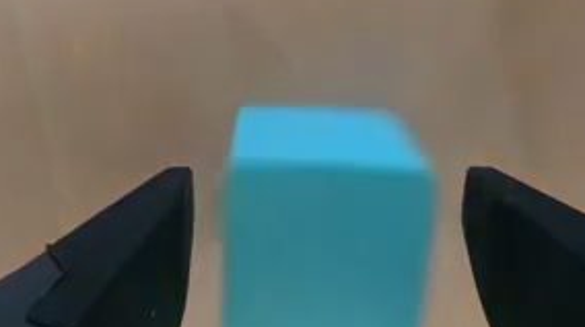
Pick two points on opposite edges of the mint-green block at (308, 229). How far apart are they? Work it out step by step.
Physical size ≈ 3.0 cm
Endpoints: (224, 227), (432, 234)
Apparent size = √((432 − 224)² + (234 − 227)²) = 208 px
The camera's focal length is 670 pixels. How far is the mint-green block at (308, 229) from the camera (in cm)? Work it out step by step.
Depth = focal length × physical size ÷ apparent size = 670 × 3.0 ÷ 208 = 9.7 cm
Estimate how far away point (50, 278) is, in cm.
6.9
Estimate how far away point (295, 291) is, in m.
0.10
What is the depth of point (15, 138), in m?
0.12
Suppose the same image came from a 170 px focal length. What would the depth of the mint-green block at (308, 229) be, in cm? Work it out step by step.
Depth = focal length × physical size ÷ apparent size = 170 × 3.0 ÷ 208 = 2.5 cm
